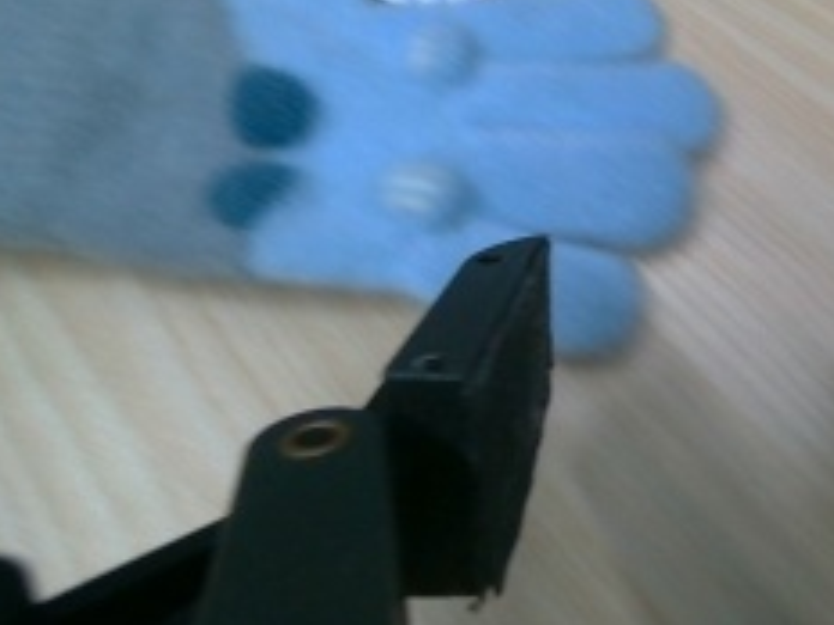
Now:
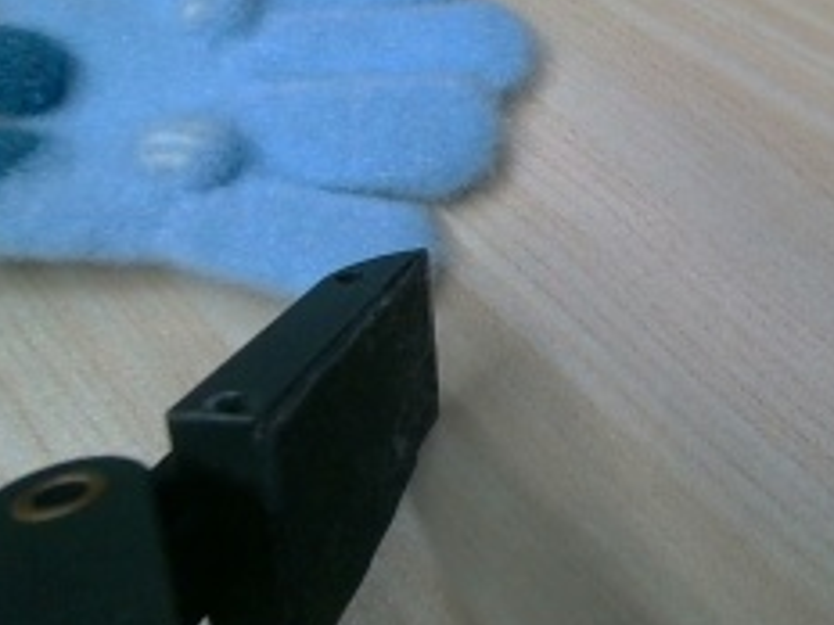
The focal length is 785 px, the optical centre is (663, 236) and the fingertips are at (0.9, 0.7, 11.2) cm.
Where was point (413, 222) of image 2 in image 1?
[614, 271]
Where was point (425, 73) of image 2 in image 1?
[623, 130]
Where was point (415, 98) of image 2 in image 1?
[615, 154]
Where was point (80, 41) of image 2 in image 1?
[322, 83]
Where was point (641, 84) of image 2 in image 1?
[812, 151]
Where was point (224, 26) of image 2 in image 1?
[446, 76]
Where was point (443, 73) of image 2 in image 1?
[638, 131]
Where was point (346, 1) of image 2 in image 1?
[551, 57]
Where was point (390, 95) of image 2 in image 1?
[593, 149]
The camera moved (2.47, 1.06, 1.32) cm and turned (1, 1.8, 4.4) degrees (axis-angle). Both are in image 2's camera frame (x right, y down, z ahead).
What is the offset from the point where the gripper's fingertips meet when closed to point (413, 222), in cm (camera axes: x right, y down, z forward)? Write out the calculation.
In image 1: (614, 271)
Lens distortion: small
Corrected for the turn = (614, 271) rotated by (-1, -1.8, -4.4) degrees = (593, 289)
Disparity in x = 593 - 413 = 180 px
Pixels from centre = 593 - 663 = -70 px
Depth = (focal length · move right - pixels from centre · move ahead) / disparity = (785 · 2.47 - (-70) · 1.32) / 180 = (1938.95 - (-92.4)) / 180 = 2031.35 / 180 = 11.3 cm
Right of the camera = (x - centre x) · depth / focal length = (413 - 663) · 11.3 / 785 = -3.6 cm
Down from the camera = (y - centre y) · depth / focal length = (222 - 236) · 11.3 / 785 = -0.2 cm
Offset = (right, down, depth) - fingertips = (-3.6, -0.2, 11.3) - (0.9, 0.7, 11.2) = (-4.5, -0.9, 0.1) cm
Is that point where the fingertips would close? maybe
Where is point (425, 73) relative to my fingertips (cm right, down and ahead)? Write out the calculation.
In image 1: (623, 130)
Lens distortion: small
Corrected for the turn = (623, 130) rotated by (-1, -1.8, -4.4) degrees = (591, 148)
Disparity in x = 591 - 425 = 166 px
Pixels from centre = 591 - 663 = -72 px
Depth = (focal length · move right - pixels from centre · move ahead) / disparity = (785 · 2.47 - (-72) · 1.32) / 166 = (1938.95 - (-95.04)) / 166 = 2033.99 / 166 = 12.3 cm
Right of the camera = (x - centre x) · depth / focal length = (425 - 663) · 12.3 / 785 = -3.7 cm
Down from the camera = (y - centre y) · depth / focal length = (73 - 236) · 12.3 / 785 = -2.6 cm
Offset = (right, down, depth) - fingertips = (-3.7, -2.6, 12.3) - (0.9, 0.7, 11.2) = (-4.6, -3.3, 1.1) cm
Is that point where the fingertips would close? no
